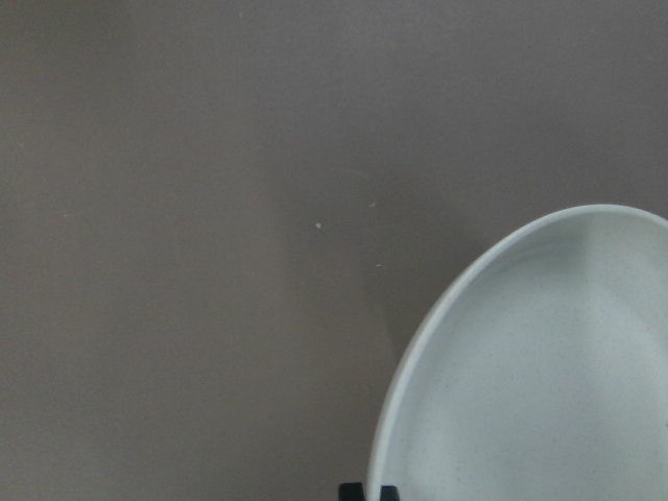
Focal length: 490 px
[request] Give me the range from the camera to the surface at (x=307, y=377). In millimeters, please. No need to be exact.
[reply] 220 millimetres
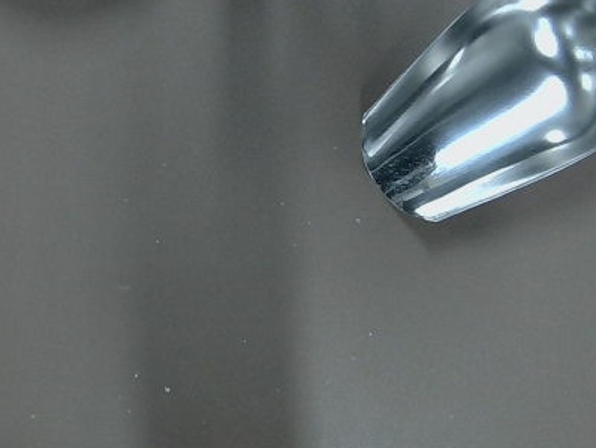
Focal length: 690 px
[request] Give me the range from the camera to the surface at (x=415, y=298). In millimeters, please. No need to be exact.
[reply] 382 millimetres
